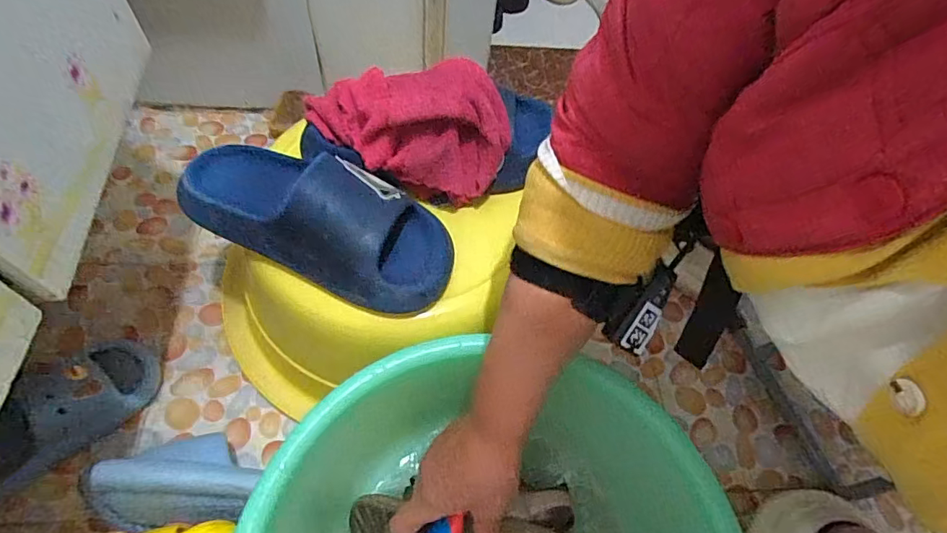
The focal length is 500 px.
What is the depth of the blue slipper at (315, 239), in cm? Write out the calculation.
Edges: (195, 157), (447, 286)
Real size across the line of sight ≈ 26.0 cm
Size in the image = sqrt((447 - 195)^2 + (286 - 157)^2) = 283 px
Depth = focal length * real size / size in the image = 500 * 26.0 / 283 = 45.9 cm
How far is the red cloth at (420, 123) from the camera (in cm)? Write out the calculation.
Edges: (306, 120), (510, 120)
Real size across the line of sight ≈ 20.4 cm
Size in the image = 510 - 306 = 204 px
Depth = focal length * real size / size in the image = 500 * 20.4 / 204 = 50.0 cm
